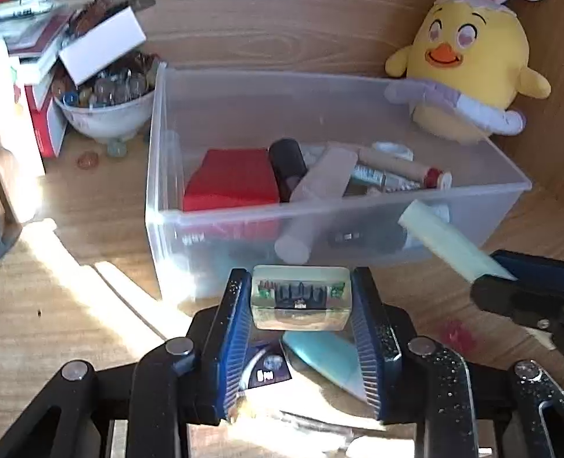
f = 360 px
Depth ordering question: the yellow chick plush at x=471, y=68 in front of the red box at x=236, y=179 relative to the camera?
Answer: No.
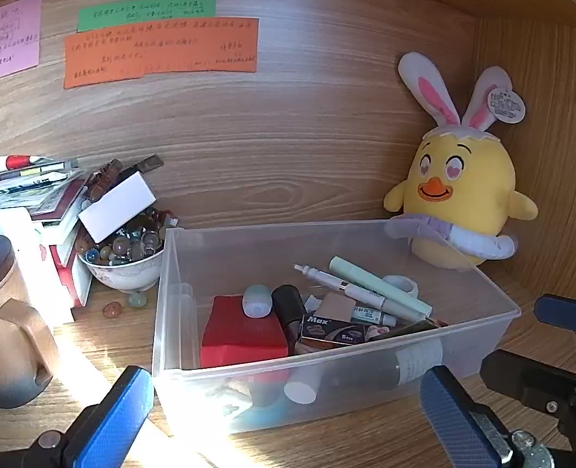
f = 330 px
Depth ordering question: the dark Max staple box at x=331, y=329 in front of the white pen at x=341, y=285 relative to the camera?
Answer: Yes.
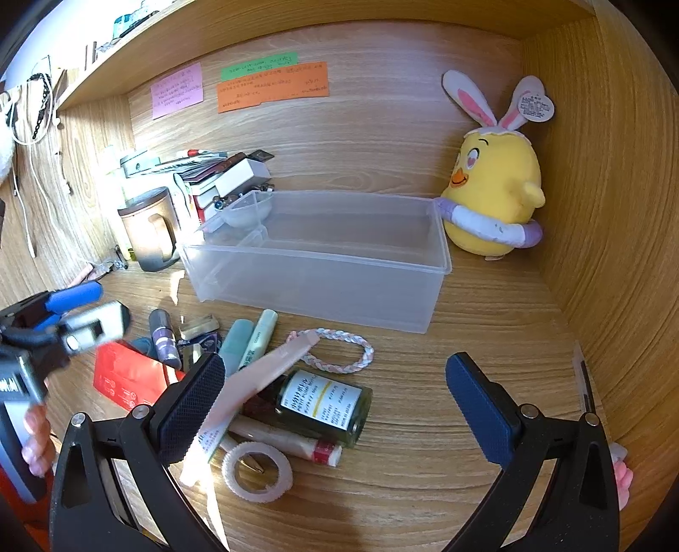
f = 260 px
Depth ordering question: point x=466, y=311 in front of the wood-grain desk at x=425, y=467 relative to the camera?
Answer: No.
